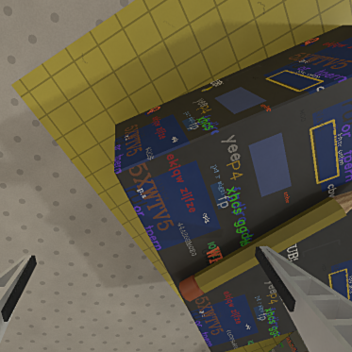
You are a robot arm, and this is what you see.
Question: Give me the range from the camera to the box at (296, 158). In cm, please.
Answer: 12.4 cm, roughly.

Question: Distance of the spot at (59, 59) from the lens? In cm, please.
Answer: 14.1 cm, roughly.

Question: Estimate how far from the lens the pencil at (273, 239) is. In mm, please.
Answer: Depth: 134 mm.

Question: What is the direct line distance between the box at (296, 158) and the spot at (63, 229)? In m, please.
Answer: Best guess: 0.154 m.

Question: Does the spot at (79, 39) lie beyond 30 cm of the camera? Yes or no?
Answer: no

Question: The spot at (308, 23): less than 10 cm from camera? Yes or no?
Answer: no

